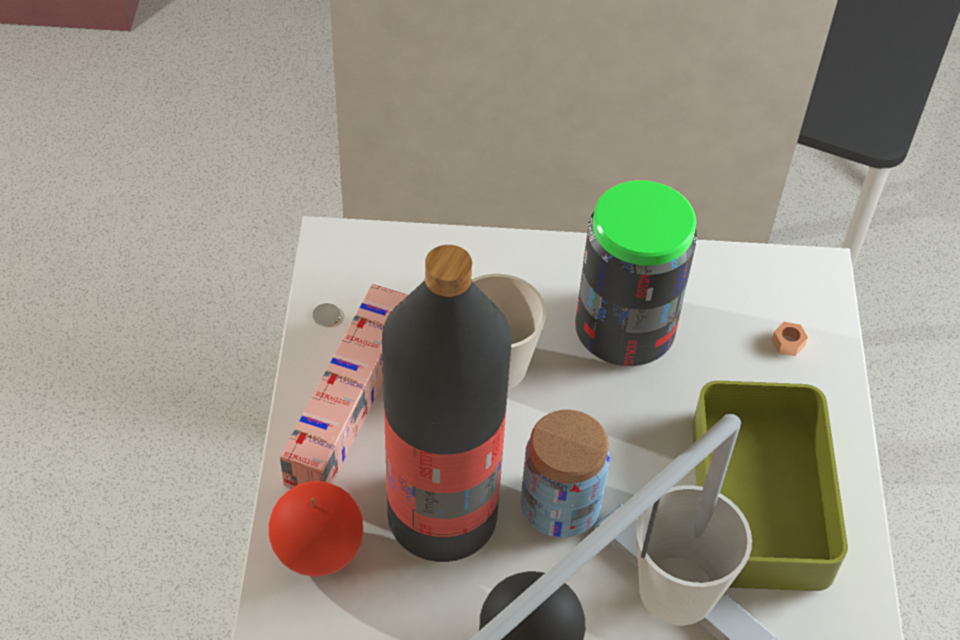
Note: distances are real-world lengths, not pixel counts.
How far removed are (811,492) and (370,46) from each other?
716 millimetres

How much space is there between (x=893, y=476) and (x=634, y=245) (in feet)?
4.194

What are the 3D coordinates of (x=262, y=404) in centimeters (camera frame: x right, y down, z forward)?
(-34.6, 13.4, 232.5)

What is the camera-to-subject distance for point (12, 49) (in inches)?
110.77

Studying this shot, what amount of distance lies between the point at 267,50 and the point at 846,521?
6.323ft

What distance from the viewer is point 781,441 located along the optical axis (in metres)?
1.220

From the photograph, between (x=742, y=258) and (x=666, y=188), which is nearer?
(x=666, y=188)

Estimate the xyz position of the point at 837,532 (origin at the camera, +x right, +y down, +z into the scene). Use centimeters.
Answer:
(27.7, 16.5, 113.4)

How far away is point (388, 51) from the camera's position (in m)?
1.604

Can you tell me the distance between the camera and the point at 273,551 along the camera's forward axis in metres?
1.112

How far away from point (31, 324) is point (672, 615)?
5.367ft

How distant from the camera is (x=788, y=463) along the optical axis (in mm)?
1207

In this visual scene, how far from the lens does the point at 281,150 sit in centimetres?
267.1

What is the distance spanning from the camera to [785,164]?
1.710m

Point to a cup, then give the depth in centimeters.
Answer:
(689,556), 108.2 centimeters

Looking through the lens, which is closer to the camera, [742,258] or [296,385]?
[296,385]

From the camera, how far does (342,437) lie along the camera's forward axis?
1.171 meters

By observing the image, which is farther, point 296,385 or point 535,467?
point 296,385
